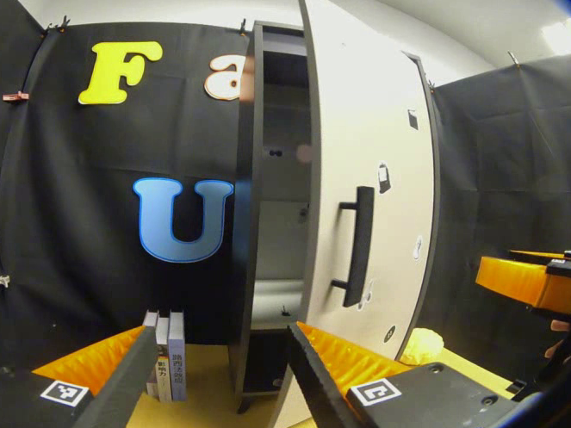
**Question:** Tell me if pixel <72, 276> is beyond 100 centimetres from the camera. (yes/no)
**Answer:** No.

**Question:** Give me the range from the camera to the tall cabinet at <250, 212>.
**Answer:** 42.6 centimetres.

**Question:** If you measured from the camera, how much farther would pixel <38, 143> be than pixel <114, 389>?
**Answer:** 51.7 centimetres.

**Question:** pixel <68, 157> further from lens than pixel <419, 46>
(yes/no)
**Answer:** No.

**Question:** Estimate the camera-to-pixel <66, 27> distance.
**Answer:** 56.8 centimetres.

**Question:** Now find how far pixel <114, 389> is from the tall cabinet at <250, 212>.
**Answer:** 36.6 centimetres.

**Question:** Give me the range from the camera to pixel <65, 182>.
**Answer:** 65.3 centimetres.

